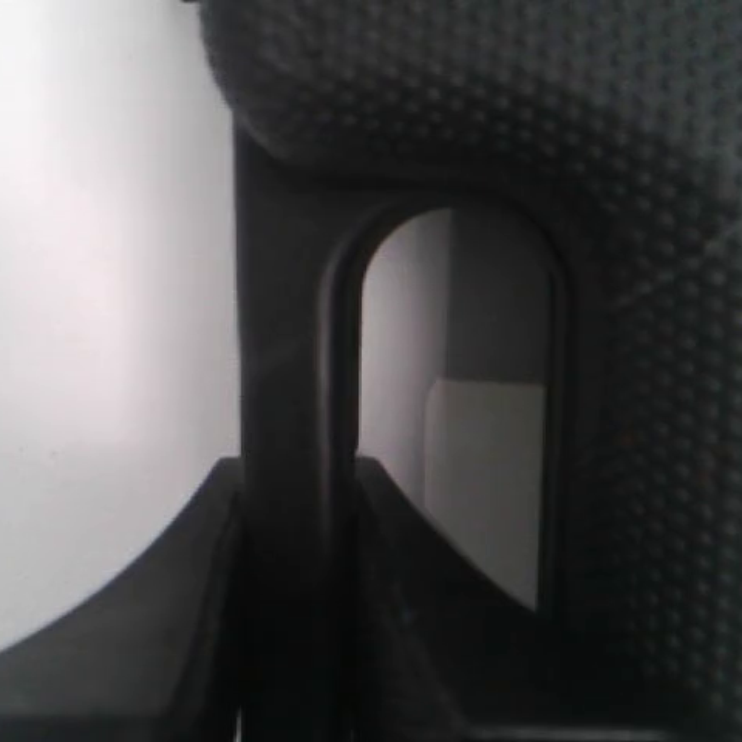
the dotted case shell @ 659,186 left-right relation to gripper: Right
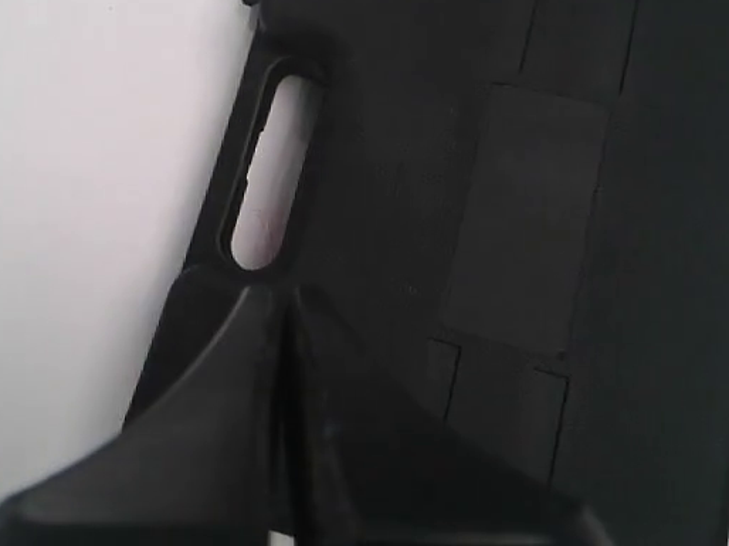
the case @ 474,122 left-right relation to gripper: Right
